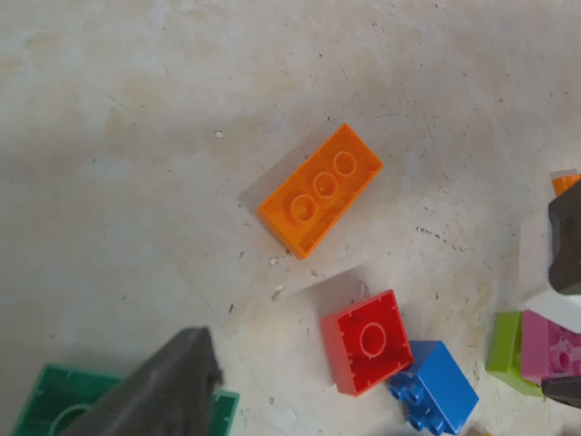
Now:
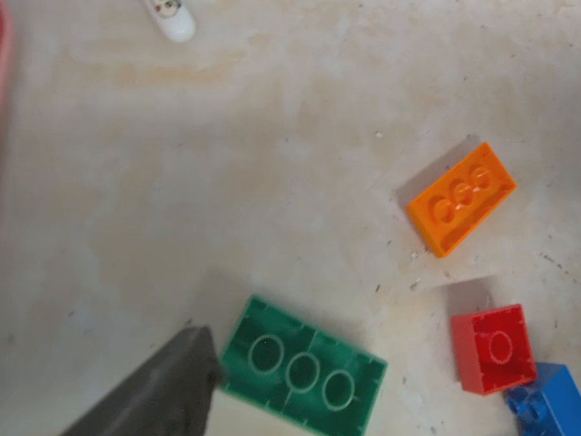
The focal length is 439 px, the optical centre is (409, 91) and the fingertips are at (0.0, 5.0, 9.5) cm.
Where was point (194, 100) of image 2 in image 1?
out of view
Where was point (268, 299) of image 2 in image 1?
[70, 364]
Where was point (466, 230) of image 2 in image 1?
[330, 222]
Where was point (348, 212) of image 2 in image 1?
[185, 230]
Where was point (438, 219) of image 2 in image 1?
[297, 218]
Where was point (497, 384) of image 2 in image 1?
[371, 380]
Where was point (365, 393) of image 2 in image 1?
[216, 434]
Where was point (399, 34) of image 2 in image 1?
[236, 15]
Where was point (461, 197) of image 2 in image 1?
[322, 188]
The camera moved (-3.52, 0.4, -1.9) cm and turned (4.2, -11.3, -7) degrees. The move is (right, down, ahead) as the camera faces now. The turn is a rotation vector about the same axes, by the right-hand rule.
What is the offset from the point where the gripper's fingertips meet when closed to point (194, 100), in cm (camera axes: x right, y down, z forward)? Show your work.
Match in image 1: out of view, so can't triangulate
Depth by eye ≈ 21.5 cm
Right of the camera = (x - centre x) * depth / focal length = (194 - 409) * 21.5 / 439 = -10.5 cm
Down from the camera = (y - centre y) * depth / focal length = (100 - 91) * 21.5 / 439 = 0.4 cm
Offset = (right, down, depth) - fingertips = (-10.5, 0.4, 21.5) - (0.0, 5.0, 9.5) = (-10.5, -4.6, 12.0) cm
Between the fingers? no
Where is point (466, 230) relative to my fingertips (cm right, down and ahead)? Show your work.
Match in image 1: (330, 222)
Lens distortion: small
Without the rotation = (330, 222) rotated by (-4.2, 11.3, 7) degrees = (399, 249)
Parallax in x = 399 - 466 = -67 px
Pixels from centre = 399 - 409 = -10 px
Depth = (focal length * move right - pixels from centre * move ahead) / parallax = (439 * (-3.52) - (-10) * (-1.9)) / (-67) = (-1545.28 - 19) / (-67) = -1564.28 / (-67) = 23.3 cm
Right of the camera ≈ 3.0 cm
Down from the camera ≈ 6.9 cm
Offset = (right, down, depth) - fingertips = (3.0, 6.9, 23.3) - (0.0, 5.0, 9.5) = (3.0, 1.9, 13.8) cm
Between the fingers? no
